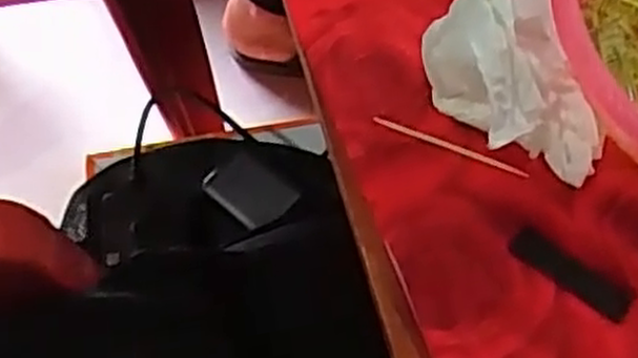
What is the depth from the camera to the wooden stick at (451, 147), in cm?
32.2
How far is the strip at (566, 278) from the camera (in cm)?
30.3
